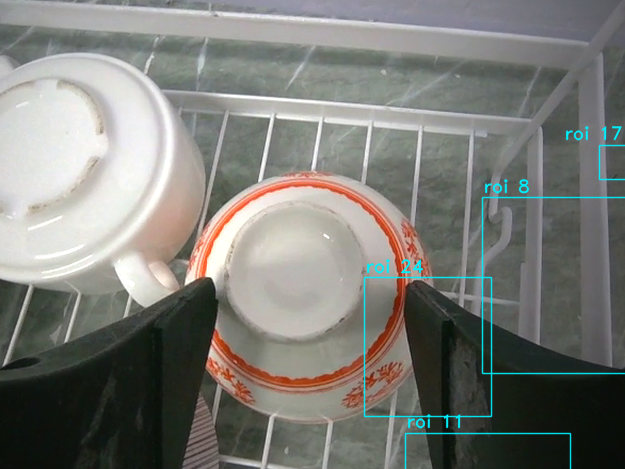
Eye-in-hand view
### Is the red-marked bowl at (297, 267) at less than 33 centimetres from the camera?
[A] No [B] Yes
B

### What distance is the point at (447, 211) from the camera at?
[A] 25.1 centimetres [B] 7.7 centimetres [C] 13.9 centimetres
A

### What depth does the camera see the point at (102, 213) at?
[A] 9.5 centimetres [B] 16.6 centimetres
B

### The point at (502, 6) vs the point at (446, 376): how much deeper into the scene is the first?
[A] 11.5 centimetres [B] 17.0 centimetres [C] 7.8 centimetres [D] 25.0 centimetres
B

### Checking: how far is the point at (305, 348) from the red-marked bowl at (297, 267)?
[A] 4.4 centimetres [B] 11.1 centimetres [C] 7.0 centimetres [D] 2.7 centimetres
D

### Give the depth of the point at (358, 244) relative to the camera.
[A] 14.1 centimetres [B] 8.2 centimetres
A

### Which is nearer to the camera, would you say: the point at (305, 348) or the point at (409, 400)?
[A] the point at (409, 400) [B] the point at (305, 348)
B

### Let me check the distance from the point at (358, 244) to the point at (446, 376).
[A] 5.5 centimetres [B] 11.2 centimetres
A

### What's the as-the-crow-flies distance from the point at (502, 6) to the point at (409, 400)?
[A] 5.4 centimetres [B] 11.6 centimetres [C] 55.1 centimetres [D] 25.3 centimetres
D

